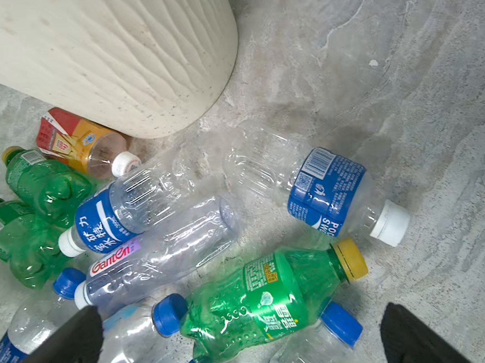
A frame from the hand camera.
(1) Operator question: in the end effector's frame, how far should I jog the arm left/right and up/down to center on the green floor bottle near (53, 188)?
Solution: To center the green floor bottle near (53, 188) on the tool axis, the gripper moves 20.9 cm to the left and 8.6 cm down.
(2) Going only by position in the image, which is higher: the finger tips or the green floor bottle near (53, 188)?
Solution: The green floor bottle near (53, 188) is higher in the image.
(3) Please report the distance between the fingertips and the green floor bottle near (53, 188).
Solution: The green floor bottle near (53, 188) is 31.2 cm away.
